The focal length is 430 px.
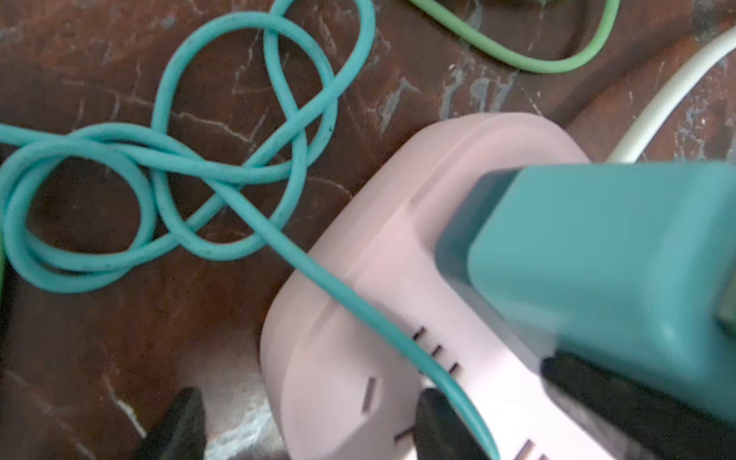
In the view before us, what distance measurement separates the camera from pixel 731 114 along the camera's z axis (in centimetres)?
18.1

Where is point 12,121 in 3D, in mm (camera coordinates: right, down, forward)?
(-81, -23, 86)

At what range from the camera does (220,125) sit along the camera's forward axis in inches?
4.15

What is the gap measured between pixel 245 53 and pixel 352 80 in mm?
30

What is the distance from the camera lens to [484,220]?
0.09 m

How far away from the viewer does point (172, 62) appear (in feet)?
0.31

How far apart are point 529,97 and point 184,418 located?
0.13 m

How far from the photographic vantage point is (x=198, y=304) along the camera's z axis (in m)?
0.11

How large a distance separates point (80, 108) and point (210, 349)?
0.07m

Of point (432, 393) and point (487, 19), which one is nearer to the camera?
point (432, 393)

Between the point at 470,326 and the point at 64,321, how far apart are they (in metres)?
0.10

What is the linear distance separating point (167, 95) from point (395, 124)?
0.206 feet

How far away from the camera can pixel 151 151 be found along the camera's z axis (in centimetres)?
9.3

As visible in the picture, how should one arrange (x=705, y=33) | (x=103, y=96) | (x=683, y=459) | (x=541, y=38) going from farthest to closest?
1. (x=705, y=33)
2. (x=541, y=38)
3. (x=103, y=96)
4. (x=683, y=459)

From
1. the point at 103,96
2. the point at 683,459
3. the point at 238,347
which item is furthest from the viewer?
the point at 238,347

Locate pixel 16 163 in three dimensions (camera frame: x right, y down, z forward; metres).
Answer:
(-0.073, -0.013, 0.080)

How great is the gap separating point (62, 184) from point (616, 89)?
0.17 m

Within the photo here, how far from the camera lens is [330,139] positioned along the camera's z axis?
0.387 feet

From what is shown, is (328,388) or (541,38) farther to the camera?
(541,38)

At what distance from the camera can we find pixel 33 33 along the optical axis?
3.34 inches

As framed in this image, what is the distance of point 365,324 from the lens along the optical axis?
0.319ft

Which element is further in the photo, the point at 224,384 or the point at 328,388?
the point at 224,384

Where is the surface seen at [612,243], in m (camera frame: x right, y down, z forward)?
(0.033, 0.001, 0.066)
